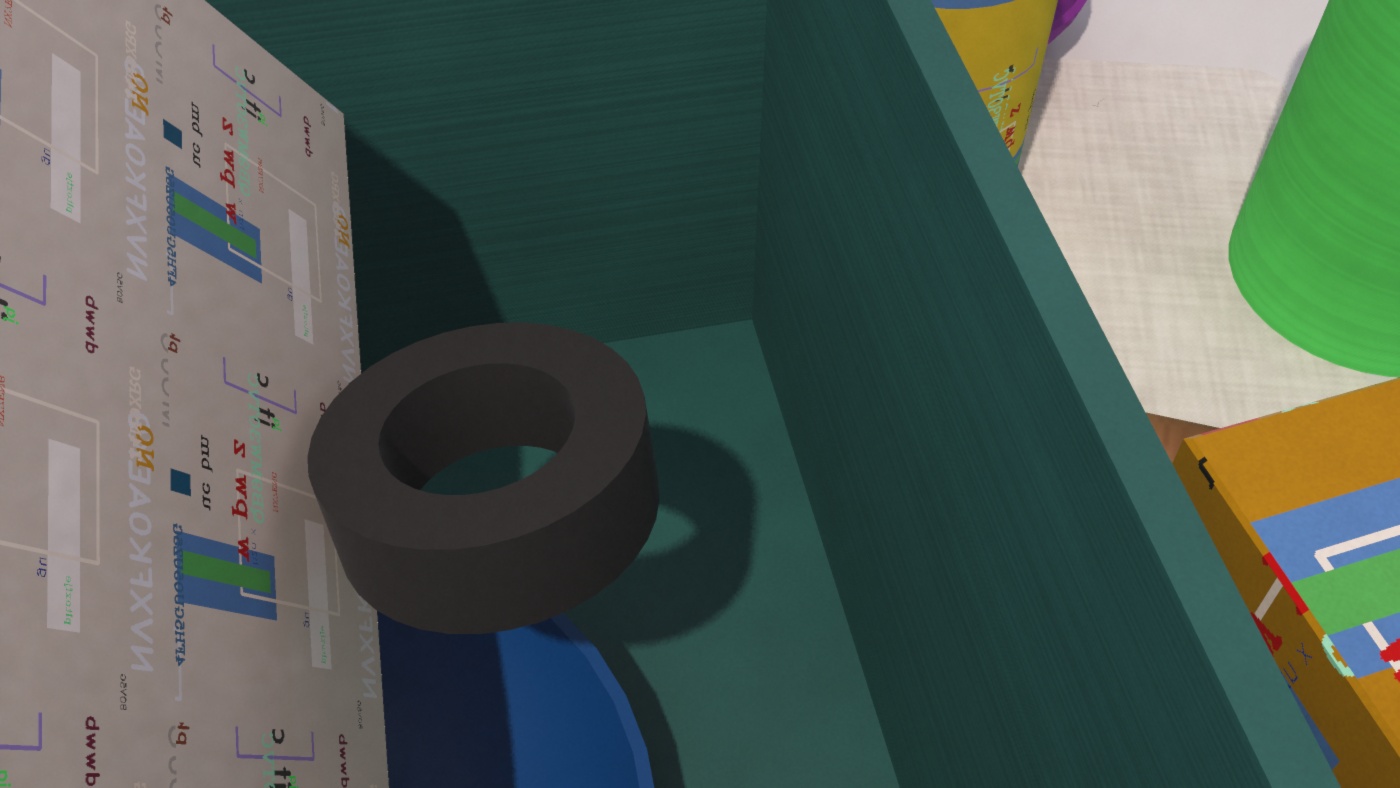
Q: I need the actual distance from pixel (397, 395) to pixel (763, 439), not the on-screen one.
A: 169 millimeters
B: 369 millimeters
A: A
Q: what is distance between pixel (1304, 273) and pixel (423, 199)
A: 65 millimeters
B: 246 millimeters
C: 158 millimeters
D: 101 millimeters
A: B
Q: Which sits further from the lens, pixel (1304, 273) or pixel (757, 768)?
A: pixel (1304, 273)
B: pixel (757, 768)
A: A
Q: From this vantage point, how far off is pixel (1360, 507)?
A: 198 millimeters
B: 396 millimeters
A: A
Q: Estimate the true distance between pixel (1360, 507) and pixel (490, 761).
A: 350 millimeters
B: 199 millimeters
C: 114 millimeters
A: B
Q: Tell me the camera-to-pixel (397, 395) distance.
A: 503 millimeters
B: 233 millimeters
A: B
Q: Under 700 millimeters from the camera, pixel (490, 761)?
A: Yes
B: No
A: A
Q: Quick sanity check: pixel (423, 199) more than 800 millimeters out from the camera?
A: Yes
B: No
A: B
